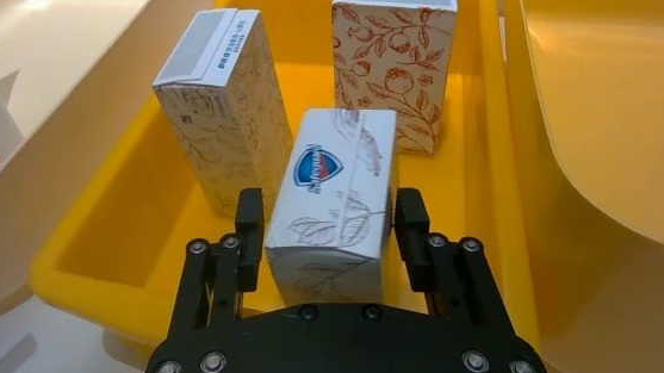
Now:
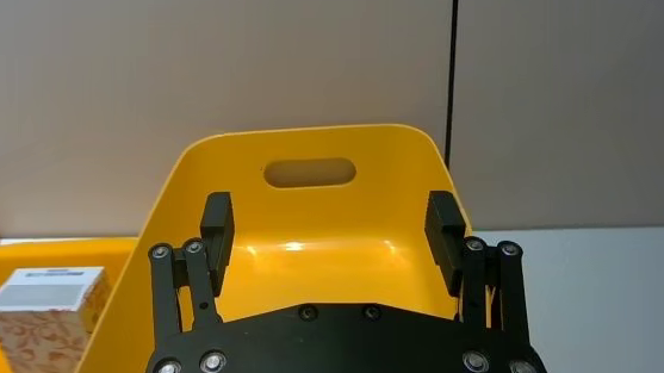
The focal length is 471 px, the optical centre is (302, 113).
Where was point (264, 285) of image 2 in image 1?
[558, 65]
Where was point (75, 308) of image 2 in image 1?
[454, 7]
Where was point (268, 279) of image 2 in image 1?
[562, 60]
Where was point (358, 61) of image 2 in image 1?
out of view
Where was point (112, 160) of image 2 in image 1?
out of view
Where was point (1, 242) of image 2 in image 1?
hidden
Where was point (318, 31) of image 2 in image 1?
out of view
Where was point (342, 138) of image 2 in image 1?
out of view
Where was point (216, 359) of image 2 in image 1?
on the gripper
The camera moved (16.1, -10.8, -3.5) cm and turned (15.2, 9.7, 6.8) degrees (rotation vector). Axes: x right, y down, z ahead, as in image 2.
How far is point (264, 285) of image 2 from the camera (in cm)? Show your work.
Match in image 1: (558, 65)
Lens distortion: small
With the camera's turn undone = (558, 65) rotated by (-15.2, -9.7, -6.8) degrees = (463, 166)
Disparity in x = 463 − 264 = 199 px
Pixels from centre = 463 − 302 = 161 px
Depth = (focal length × move right − pixels from centre × move ahead) / disparity = (471 × 16.1 − 161 × (-3.5)) / 199 = (7583.1 − (-563.5)) / 199 = 8146.6 / 199 = 40.9 cm
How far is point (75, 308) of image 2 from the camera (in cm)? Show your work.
Match in image 1: (454, 7)
Lens distortion: small
With the camera's turn undone = (454, 7) rotated by (-15.2, -9.7, -6.8) degrees = (361, 124)
Disparity in x = 361 − 75 = 286 px
Pixels from centre = 361 − 302 = 59 px
Depth = (focal length × move right − pixels from centre × move ahead) / disparity = (471 × 16.1 − 59 × (-3.5)) / 286 = (7583.1 − (-206.5)) / 286 = 7789.6 / 286 = 27.2 cm
